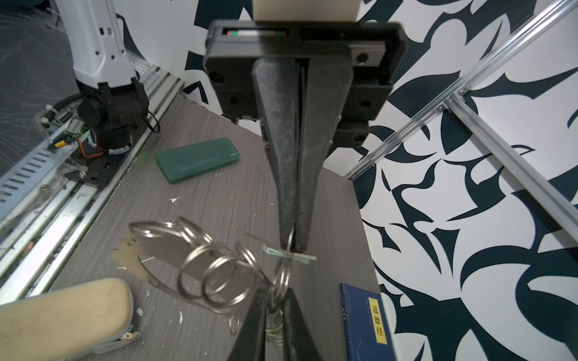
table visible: yes
